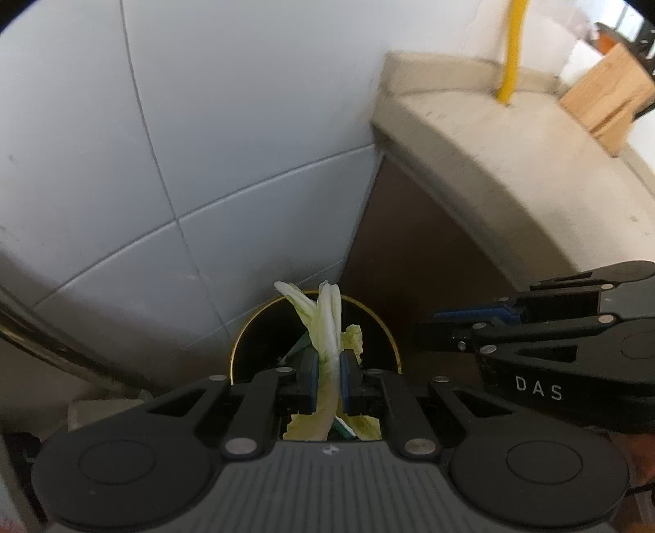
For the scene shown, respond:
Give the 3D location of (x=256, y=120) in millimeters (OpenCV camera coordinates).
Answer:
(-49, -111, 187)

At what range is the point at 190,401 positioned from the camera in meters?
0.08

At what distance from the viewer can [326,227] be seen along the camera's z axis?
36.4cm

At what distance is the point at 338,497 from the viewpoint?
43 mm

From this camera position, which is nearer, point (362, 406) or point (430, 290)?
point (362, 406)

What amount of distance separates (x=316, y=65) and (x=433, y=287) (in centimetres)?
27.5

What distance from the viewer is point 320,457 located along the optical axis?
0.05m

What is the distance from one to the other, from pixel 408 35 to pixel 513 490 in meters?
0.28

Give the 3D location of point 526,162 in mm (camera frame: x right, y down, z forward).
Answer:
(184, -110, 222)

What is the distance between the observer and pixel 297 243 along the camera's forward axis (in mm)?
354

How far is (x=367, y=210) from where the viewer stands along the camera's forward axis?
1.271ft

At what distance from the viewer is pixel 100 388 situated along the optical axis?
1.014 ft

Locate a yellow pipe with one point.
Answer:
[512,49]

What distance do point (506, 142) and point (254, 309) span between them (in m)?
0.37

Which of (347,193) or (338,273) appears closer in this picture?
(347,193)

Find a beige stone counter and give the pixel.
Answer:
[512, 164]

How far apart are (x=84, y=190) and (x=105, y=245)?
0.05 m

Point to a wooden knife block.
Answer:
(606, 94)

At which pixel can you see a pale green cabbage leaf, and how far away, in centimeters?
[328,324], 15.4 centimeters

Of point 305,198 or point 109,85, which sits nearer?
point 109,85

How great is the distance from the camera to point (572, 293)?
115 mm
